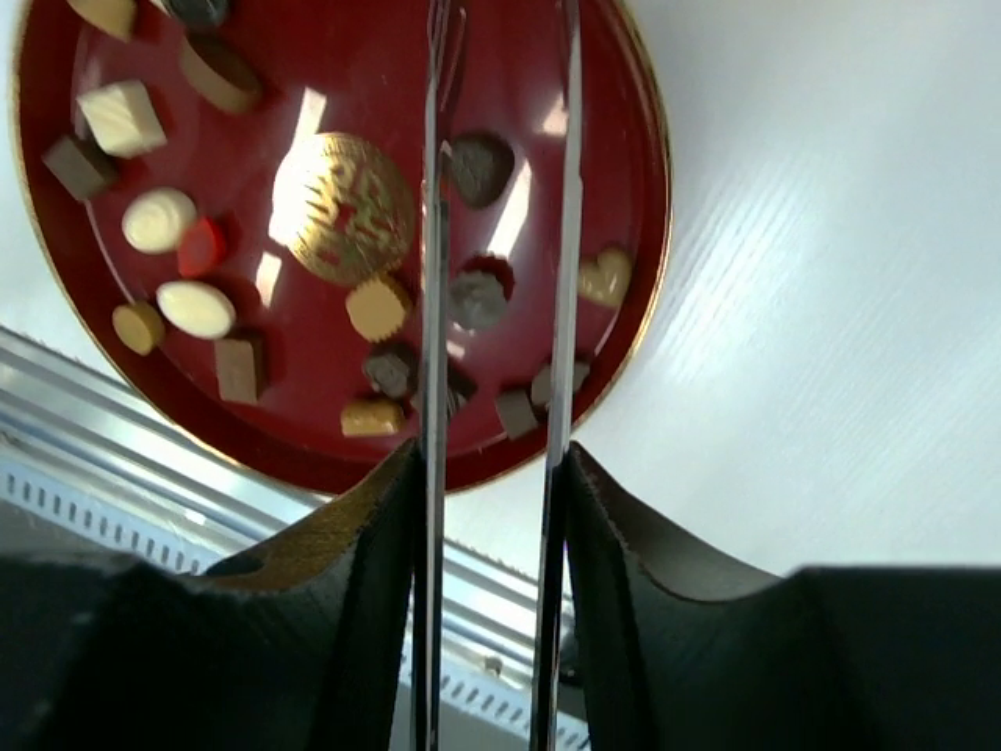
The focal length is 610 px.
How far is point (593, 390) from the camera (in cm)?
29.1
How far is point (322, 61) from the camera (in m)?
0.27
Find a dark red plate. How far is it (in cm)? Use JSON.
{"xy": [341, 66], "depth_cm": 26.6}
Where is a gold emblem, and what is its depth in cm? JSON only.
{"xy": [346, 212], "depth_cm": 29.2}
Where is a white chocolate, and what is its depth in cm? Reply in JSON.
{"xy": [193, 305], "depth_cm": 30.7}
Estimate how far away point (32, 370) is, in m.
0.36
